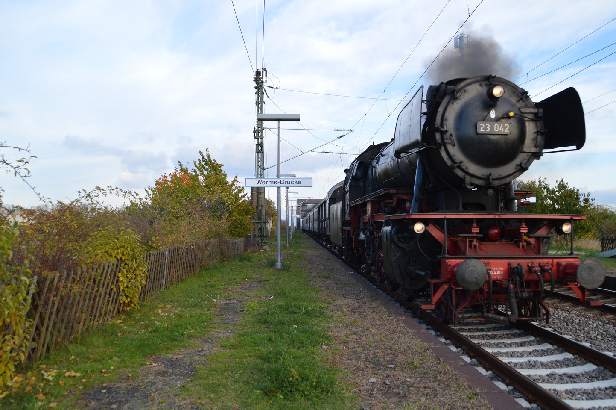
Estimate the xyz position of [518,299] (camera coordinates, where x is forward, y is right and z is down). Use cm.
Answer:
(562, 314, 142)

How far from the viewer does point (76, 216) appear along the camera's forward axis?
591 cm

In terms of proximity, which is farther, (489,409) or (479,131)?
(479,131)

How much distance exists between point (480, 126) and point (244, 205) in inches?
655

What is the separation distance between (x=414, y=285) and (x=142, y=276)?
475 cm

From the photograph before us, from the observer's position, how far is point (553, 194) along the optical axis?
1651 centimetres

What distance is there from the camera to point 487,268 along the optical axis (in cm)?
505

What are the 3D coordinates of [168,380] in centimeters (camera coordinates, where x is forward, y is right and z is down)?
(408, -148, 186)

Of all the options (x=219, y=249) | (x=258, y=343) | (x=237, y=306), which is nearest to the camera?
(x=258, y=343)

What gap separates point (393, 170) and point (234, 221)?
43.3 feet

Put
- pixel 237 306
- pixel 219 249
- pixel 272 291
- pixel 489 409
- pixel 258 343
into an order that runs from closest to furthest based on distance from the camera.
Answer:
1. pixel 489 409
2. pixel 258 343
3. pixel 237 306
4. pixel 272 291
5. pixel 219 249

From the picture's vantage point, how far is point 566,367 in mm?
4186

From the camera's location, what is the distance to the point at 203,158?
854 inches

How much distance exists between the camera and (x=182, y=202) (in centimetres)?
1599

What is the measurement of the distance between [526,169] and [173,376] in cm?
563

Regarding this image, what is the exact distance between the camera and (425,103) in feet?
19.6

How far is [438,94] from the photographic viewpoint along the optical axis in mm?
5834

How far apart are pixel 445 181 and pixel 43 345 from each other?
580 cm

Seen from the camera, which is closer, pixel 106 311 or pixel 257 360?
pixel 257 360

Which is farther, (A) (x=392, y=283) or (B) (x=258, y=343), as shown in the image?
(A) (x=392, y=283)

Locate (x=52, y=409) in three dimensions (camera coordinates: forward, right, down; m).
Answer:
(3.31, -2.19, 1.75)

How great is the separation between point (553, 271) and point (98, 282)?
6343 millimetres

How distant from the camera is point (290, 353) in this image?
4.64 m
